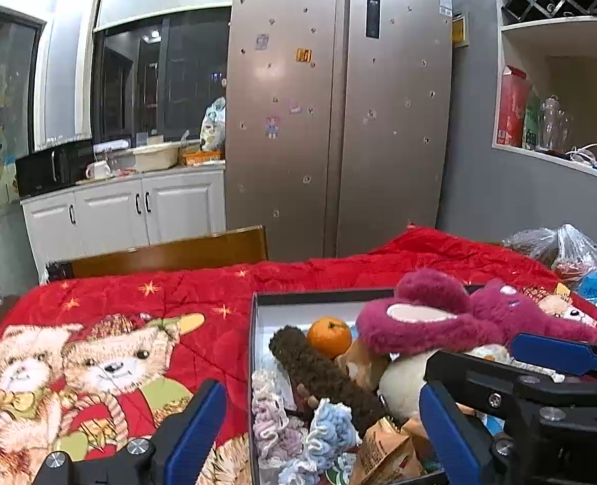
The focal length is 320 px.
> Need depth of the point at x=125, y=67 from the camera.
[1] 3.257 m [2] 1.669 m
[2]
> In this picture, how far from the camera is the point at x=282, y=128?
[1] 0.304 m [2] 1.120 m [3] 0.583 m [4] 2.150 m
[2]
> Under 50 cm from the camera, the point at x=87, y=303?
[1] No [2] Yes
[2]
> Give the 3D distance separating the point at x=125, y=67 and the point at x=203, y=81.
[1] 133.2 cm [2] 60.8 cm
[2]
